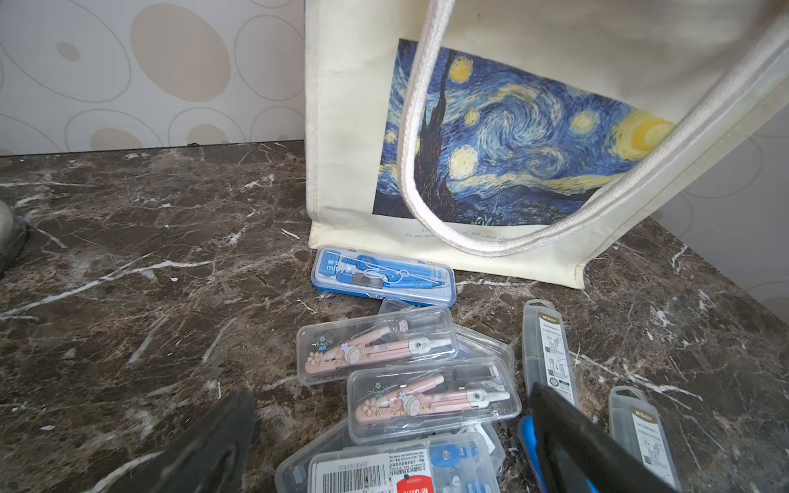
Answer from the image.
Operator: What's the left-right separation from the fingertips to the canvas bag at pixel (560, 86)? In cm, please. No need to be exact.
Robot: 13 to the right
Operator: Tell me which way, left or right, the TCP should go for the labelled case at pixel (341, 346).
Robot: left
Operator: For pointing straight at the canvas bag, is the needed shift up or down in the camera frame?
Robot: up
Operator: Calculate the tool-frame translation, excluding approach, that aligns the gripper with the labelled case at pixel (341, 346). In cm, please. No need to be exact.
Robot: 4 to the left, then 9 down
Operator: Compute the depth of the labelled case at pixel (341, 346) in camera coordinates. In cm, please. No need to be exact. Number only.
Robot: 23
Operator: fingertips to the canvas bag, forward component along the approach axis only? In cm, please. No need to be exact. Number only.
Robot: 17
